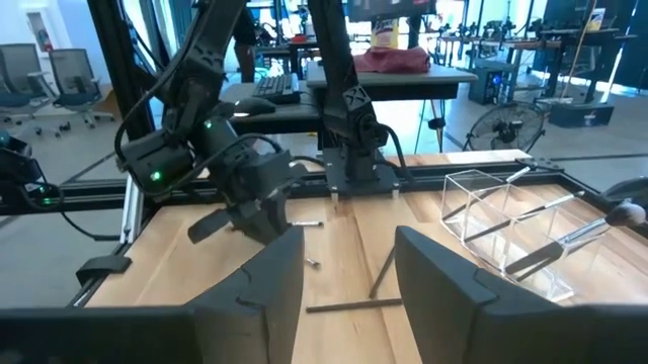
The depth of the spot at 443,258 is 8.0 centimetres.
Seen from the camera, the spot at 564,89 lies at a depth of 377.2 centimetres.
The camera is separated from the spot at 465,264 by 7.7 centimetres.
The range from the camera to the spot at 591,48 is 366.5 centimetres.
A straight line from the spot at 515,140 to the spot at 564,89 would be 200.3 centimetres long.
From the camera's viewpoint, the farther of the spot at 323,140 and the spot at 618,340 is the spot at 323,140.
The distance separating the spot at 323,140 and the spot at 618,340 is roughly 85.7 centimetres.
